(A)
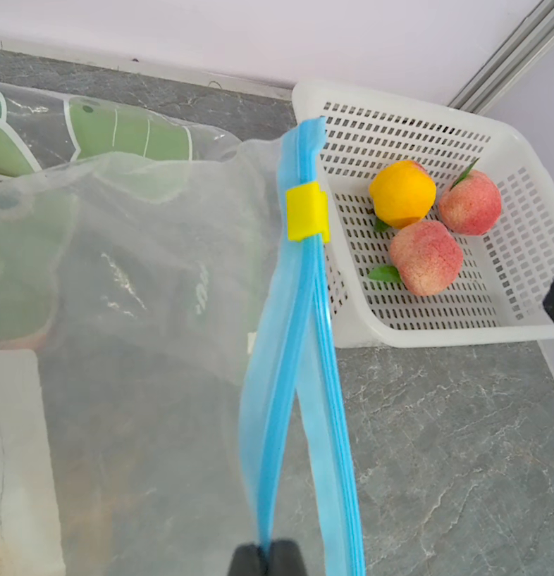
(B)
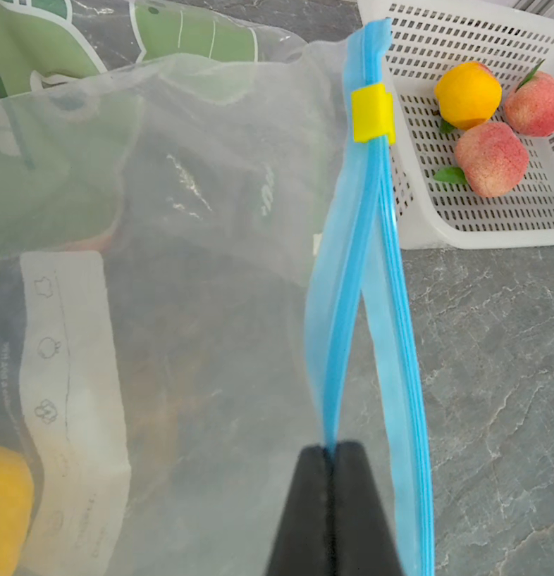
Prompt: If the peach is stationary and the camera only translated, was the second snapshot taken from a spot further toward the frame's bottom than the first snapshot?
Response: yes

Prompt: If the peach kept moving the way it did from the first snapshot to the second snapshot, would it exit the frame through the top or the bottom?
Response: the top

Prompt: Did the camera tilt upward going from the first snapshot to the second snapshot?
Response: no

